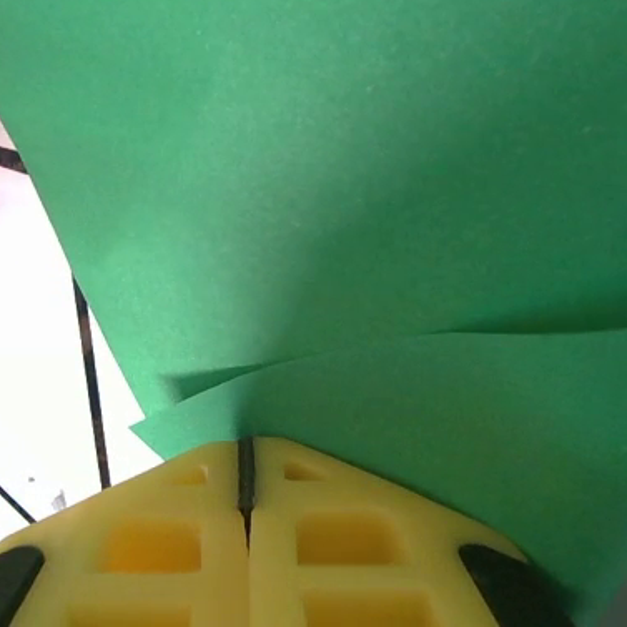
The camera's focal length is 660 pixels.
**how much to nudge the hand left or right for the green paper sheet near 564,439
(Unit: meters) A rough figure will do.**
0.03 right

